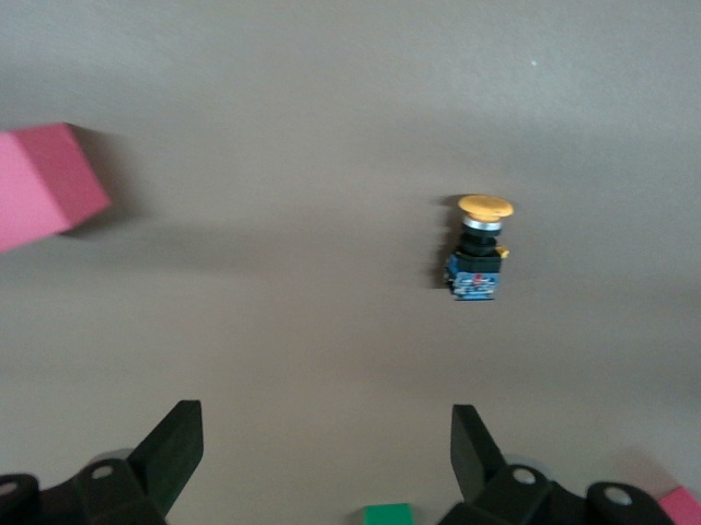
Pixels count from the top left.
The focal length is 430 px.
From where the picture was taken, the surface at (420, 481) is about 0.446 m away.
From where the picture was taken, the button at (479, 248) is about 0.315 m away.
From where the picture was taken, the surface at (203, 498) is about 0.423 m away.
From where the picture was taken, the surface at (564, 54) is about 0.294 m away.
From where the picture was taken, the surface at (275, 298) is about 0.345 m away.
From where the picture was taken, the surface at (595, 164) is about 0.329 m away.
